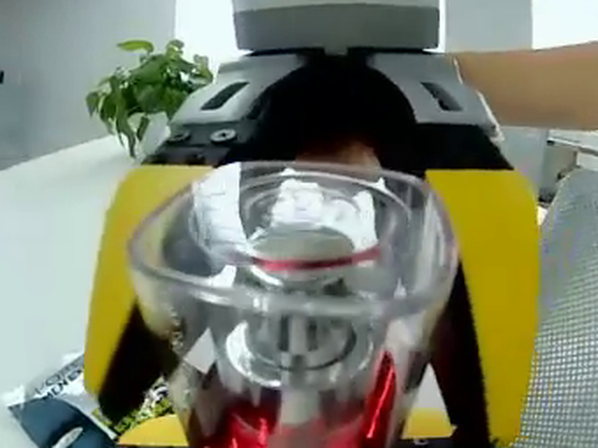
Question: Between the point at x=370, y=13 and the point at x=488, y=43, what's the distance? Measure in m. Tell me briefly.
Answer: Looks like 2.45 m.

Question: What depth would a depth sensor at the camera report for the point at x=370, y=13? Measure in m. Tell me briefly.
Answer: Maybe 0.11 m.

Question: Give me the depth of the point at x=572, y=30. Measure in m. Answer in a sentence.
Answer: The depth is 1.77 m.

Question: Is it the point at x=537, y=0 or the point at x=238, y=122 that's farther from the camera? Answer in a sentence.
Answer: I'd go with the point at x=537, y=0.

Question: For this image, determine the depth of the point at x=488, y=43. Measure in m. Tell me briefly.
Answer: Looks like 1.95 m.

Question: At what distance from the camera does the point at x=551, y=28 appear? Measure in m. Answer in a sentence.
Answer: That's 1.81 m.

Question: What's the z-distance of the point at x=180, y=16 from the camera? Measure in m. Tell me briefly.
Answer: 2.19 m.

